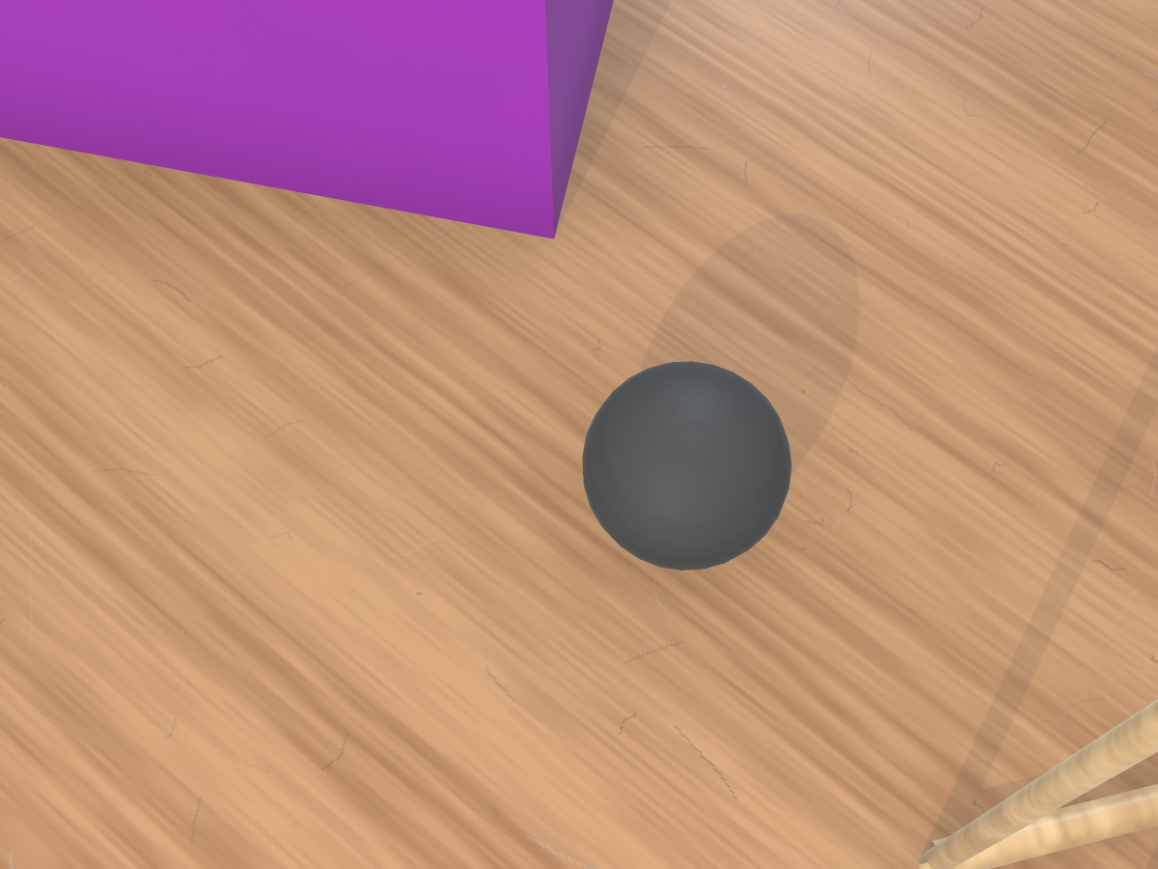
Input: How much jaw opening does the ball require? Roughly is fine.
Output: About 4 centimeters.
